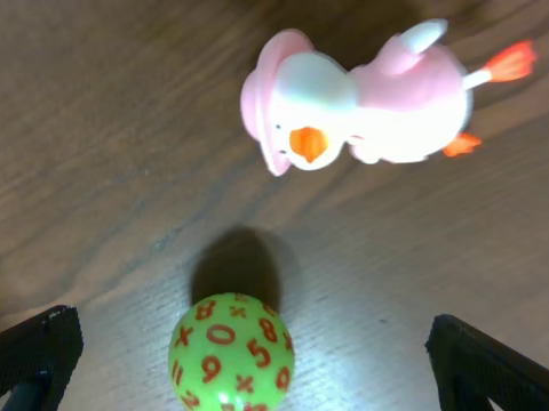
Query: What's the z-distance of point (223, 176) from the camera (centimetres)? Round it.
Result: 21 centimetres.
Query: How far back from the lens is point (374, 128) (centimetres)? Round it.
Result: 17 centimetres.
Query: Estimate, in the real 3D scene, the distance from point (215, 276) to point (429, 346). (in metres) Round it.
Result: 0.15 metres.
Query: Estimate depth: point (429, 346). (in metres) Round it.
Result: 0.10 metres.
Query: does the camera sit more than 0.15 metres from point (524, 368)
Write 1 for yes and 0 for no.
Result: 0
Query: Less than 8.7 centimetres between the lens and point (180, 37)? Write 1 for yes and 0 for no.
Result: 0
